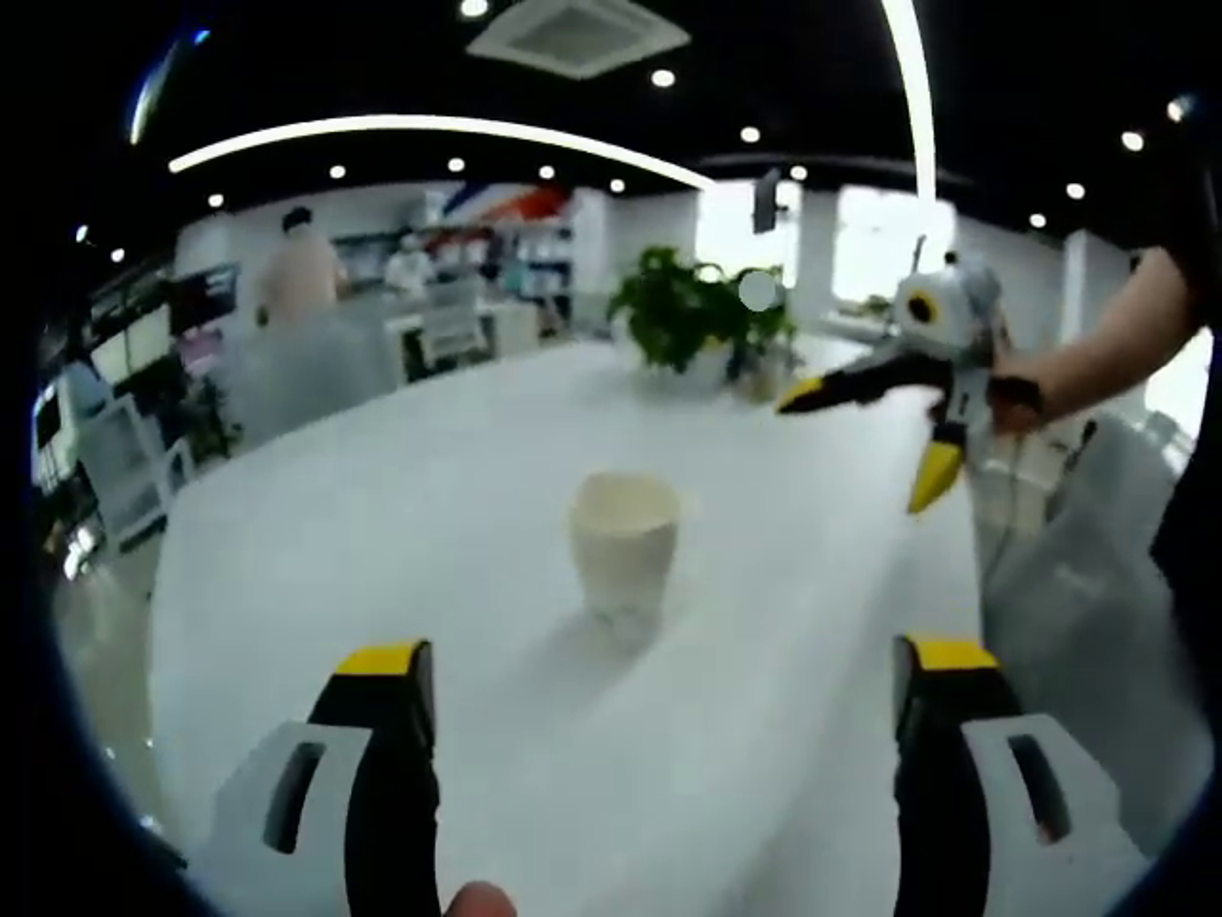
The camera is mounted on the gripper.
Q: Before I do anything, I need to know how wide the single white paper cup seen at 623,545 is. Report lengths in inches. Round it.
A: 3 inches, roughly.
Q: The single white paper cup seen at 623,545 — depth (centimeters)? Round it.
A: Maybe 24 centimeters.
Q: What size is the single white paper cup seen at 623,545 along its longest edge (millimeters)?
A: I'd guess 104 millimeters.
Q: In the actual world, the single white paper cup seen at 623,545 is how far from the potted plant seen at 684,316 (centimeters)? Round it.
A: They're about 60 centimeters apart.
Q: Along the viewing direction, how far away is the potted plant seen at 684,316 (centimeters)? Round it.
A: 73 centimeters.
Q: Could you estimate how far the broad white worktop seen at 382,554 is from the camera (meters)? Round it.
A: About 0.35 meters from the camera.
